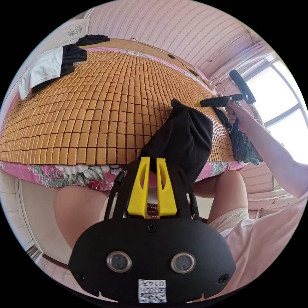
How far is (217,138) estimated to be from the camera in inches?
17.41

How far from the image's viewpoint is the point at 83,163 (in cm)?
15.9

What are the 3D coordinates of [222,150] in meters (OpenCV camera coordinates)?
(0.388, -0.029, 0.435)

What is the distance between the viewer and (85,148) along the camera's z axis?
0.555 feet

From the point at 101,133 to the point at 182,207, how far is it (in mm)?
222

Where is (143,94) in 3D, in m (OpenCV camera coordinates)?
(-0.048, -0.232, 0.291)

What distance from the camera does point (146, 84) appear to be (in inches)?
12.93

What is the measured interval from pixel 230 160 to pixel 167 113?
0.496 meters

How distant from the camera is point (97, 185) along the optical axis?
7.31 inches

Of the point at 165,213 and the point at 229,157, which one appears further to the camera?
the point at 229,157

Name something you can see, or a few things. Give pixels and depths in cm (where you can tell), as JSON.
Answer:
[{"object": "black long sleeve", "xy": [183, 138]}, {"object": "bamboo mat", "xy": [96, 106], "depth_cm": 20.5}]

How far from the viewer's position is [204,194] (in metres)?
0.472

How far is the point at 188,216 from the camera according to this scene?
5.5cm

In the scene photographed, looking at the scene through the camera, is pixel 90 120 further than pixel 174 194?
Yes

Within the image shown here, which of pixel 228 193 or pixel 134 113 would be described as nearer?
pixel 134 113

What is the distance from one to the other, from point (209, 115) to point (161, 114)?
395 mm

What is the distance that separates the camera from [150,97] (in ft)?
0.995

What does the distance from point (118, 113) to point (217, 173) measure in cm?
51.0
